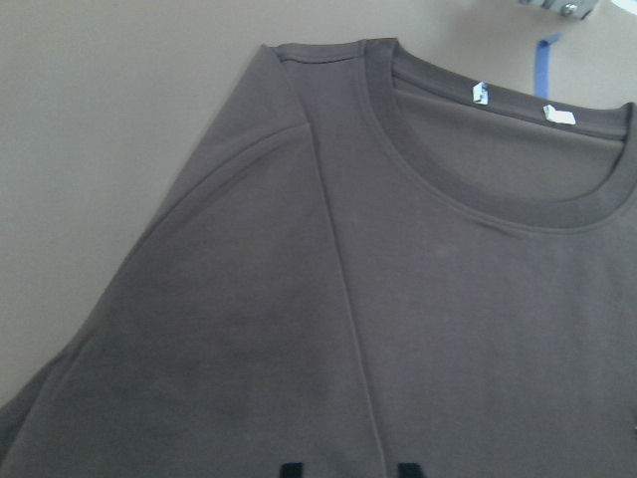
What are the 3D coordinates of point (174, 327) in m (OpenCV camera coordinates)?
(-0.068, 0.040, 0.218)

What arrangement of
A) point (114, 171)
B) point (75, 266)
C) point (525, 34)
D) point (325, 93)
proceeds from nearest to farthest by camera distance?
1. point (75, 266)
2. point (114, 171)
3. point (325, 93)
4. point (525, 34)

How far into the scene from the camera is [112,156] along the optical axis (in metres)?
0.246

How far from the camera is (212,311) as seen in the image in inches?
8.80

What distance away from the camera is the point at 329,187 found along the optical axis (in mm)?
259

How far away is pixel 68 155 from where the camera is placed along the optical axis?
0.796 ft

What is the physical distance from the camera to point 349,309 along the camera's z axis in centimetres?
23.3

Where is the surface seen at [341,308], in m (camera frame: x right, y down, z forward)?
(0.012, 0.033, 0.233)

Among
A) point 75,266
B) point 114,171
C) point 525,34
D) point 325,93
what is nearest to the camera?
point 75,266

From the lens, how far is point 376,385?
0.220 meters

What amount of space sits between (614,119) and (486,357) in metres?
0.195

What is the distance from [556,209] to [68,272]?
0.884 feet

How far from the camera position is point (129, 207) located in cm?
23.7

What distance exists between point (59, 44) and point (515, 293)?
294mm

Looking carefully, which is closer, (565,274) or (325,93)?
(565,274)

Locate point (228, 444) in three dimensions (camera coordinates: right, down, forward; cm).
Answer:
(-3.9, 8.8, 20.2)

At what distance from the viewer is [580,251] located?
0.268 metres

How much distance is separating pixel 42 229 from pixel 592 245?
0.299 meters

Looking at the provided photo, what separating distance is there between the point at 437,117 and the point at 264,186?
0.394 feet

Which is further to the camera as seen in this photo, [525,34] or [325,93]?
[525,34]

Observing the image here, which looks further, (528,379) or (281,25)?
(281,25)

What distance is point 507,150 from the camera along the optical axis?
0.943 feet

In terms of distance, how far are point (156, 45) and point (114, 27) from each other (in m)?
0.028
